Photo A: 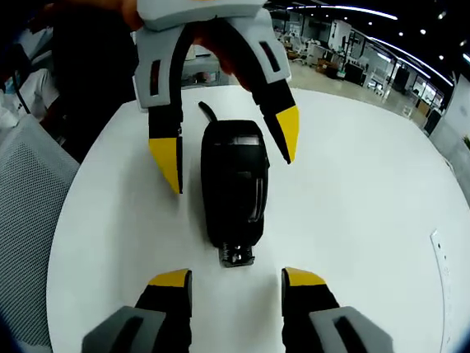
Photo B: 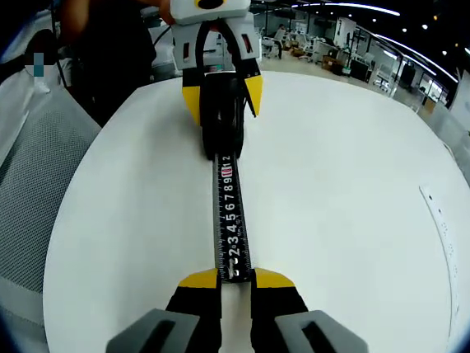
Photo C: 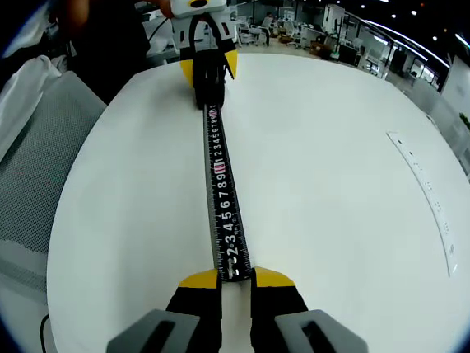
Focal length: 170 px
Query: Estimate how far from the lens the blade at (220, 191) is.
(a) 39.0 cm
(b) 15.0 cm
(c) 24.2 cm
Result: b
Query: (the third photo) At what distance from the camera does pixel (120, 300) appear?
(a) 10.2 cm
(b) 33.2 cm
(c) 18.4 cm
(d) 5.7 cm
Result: a
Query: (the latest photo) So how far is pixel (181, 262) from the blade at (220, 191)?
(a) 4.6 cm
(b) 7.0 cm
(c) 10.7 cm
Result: b
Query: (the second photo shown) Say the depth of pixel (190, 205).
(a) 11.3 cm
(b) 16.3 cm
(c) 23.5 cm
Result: b
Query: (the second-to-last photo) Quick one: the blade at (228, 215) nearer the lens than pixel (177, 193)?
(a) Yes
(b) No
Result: a
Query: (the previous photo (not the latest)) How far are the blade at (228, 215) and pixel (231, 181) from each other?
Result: 3.2 cm
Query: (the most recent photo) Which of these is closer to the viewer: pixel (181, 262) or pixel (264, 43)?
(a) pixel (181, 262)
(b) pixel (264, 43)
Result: a
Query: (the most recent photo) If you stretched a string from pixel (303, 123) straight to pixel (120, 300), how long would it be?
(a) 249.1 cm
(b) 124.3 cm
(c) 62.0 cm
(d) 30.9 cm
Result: d
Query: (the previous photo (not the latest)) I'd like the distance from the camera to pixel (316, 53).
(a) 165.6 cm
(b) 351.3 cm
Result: b
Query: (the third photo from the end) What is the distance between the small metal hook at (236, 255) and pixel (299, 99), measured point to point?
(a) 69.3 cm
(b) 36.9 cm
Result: b
